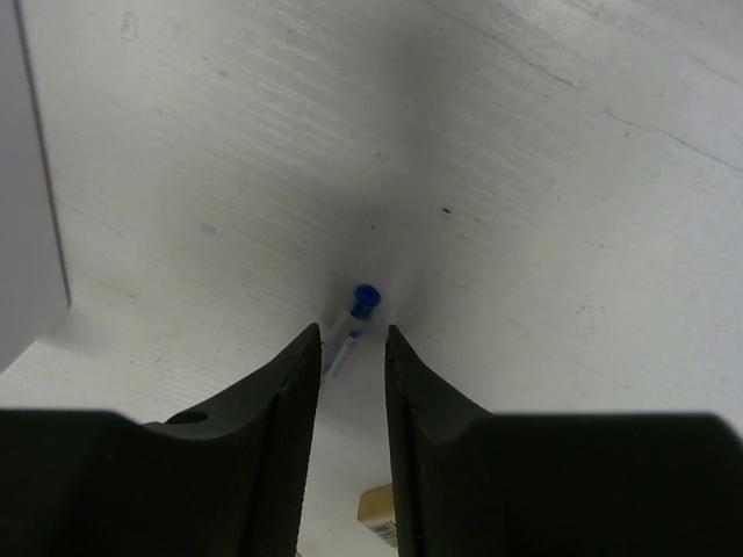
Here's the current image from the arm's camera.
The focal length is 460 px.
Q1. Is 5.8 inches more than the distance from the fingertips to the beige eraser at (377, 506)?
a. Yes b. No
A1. a

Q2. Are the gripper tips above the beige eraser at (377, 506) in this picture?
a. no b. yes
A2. b

